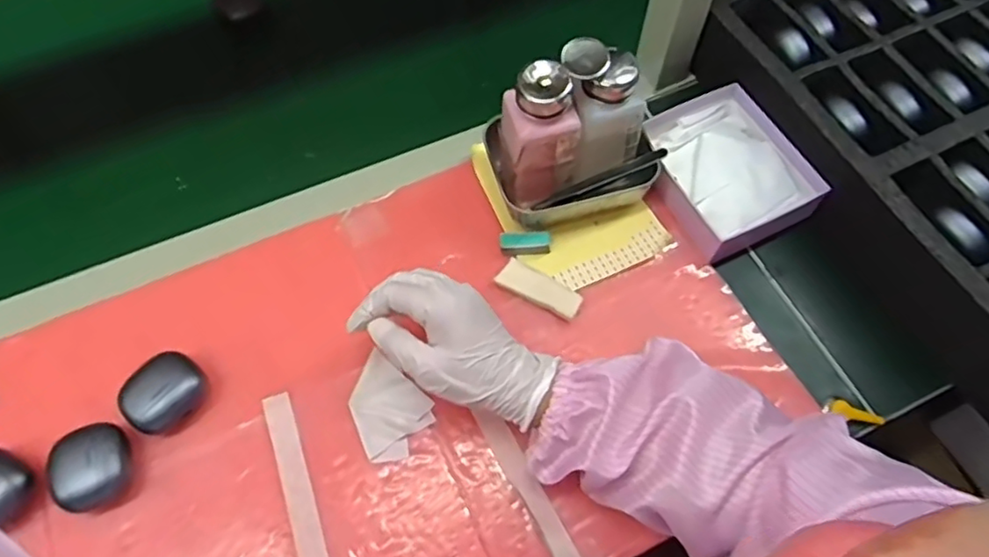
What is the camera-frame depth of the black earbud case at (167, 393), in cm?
47.1
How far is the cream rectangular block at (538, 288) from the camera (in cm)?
51.6
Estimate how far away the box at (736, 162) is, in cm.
55.3
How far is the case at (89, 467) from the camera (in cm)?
44.6
